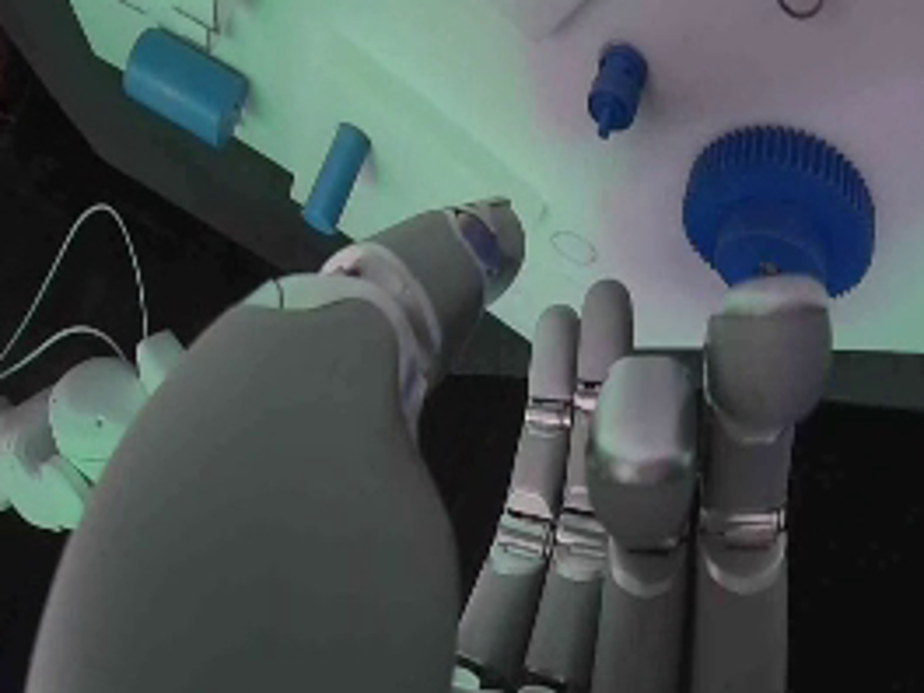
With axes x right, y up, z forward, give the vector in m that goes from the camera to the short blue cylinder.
(-0.128, 0.137, 0.198)
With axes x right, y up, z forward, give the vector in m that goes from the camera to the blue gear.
(0.098, 0.050, 0.111)
